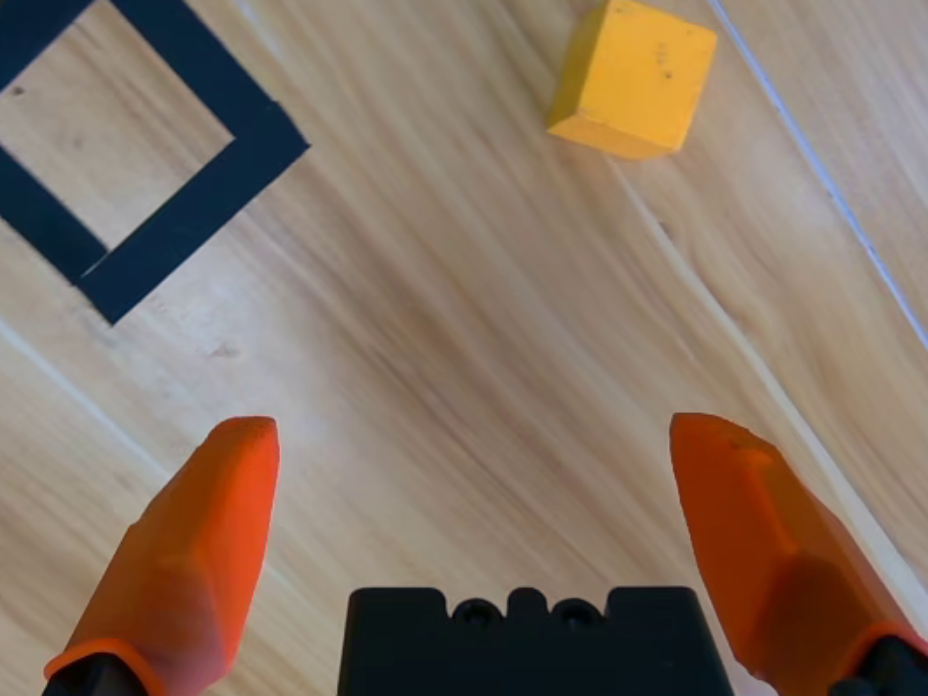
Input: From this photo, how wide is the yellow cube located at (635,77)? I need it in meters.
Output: 0.051 m
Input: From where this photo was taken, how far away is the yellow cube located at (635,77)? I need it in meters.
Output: 0.227 m
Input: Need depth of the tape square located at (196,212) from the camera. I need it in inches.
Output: 10.1 in
